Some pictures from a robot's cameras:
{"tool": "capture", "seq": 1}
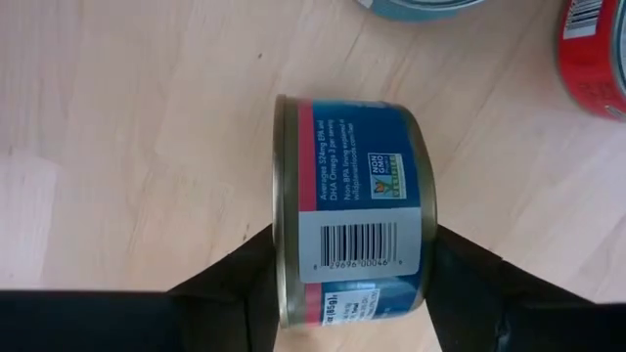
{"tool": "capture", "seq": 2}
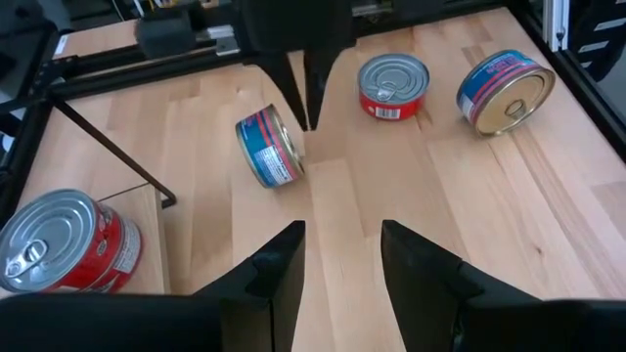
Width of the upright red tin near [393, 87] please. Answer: roughly 80 millimeters
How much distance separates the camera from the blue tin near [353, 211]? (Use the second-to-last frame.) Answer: roughly 82 millimeters
